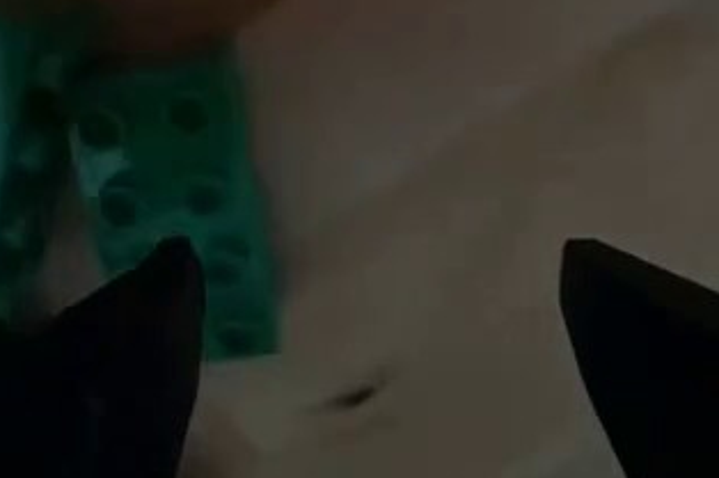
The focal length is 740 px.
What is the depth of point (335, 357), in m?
0.192
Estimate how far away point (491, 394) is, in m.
0.199
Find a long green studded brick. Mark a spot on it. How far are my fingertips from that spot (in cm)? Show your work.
Where the fingertips would meet: pixel (391, 269), depth: about 11.0 cm
Long green studded brick: pixel (168, 177), depth: about 14.8 cm
Ahead = object depth - fingertip depth = 14.8 - 11.0 = 3.8 cm
Right of the fingertips: about -4.1 cm
Down from the fingertips: about -1.2 cm
Distance = sqrt(ahead^2 + right^2 + down^2) = sqrt(3.8^2 + (-4.1)^2 + (-1.2)^2) = 5.7 cm
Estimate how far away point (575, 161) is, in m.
0.173
